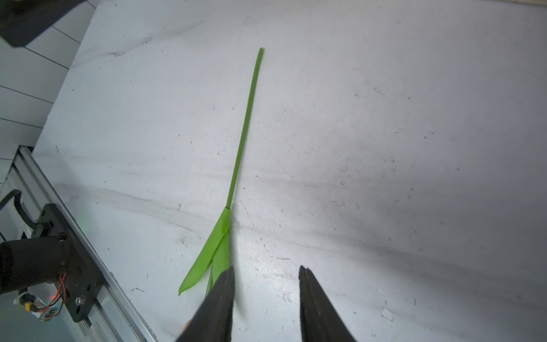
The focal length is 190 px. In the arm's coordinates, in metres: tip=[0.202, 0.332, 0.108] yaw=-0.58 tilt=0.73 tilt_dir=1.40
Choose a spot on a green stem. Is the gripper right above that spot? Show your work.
Green stem: at (261, 51)
Going straight down, the gripper lands at: (301, 248)
Gap right in the image ≈ -0.042 m
Gap up in the image ≈ 0.210 m
Image right, in the arm's axes = (cos(yaw), sin(yaw)) = (cos(-0.58), sin(-0.58)) = (0.836, -0.548)
Image up, in the arm's axes = (-sin(yaw), cos(yaw)) = (0.548, 0.836)
Move = gap right * image right + gap up * image up = -0.042 * (0.836, -0.548) + 0.210 * (0.548, 0.836) = (0.080, 0.199) m
Target = tip + move = (0.202, 0.332) + (0.080, 0.199) = (0.282, 0.531) m
Distance to move = sqrt(0.080^2 + 0.199^2) = 0.214 m
Lined up (within 0.02 m)? 0.214 >= 0.02, so no
